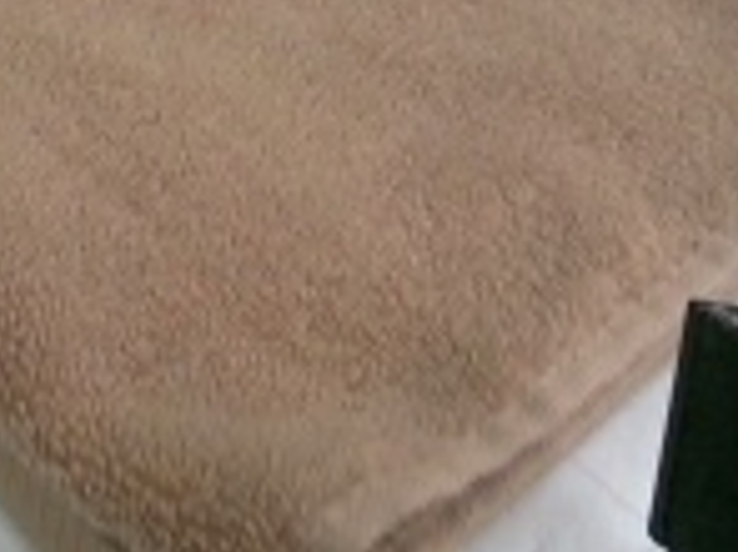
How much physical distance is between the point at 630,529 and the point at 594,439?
1.6 centimetres

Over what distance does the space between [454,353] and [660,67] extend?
0.251 ft

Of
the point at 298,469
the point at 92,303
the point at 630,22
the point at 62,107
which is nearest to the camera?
the point at 298,469

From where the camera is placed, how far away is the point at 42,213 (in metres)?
0.167

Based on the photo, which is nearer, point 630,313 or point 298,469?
point 298,469

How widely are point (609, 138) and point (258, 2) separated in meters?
0.068

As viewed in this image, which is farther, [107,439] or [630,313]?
[630,313]

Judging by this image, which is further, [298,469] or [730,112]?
[730,112]

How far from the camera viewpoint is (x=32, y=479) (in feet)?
0.537

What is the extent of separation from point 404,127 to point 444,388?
0.178ft

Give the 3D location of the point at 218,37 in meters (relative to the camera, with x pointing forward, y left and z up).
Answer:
(0.203, 0.028, 0.044)

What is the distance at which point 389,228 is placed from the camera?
0.178m

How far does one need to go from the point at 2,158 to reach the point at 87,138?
15mm

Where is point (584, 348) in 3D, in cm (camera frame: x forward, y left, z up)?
(16.7, -2.9, -1.1)

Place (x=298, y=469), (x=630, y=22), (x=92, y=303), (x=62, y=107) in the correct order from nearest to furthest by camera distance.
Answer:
(x=298, y=469) → (x=92, y=303) → (x=62, y=107) → (x=630, y=22)

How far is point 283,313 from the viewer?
0.538 ft

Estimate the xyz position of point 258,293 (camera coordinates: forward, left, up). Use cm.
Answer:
(16.5, 1.7, -0.3)

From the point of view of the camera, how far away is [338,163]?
0.612 ft

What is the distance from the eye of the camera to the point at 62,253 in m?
0.163

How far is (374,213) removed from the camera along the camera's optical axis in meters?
0.180

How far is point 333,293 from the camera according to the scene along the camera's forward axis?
0.168 metres

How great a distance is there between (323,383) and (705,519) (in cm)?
6.8

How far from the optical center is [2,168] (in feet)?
0.563
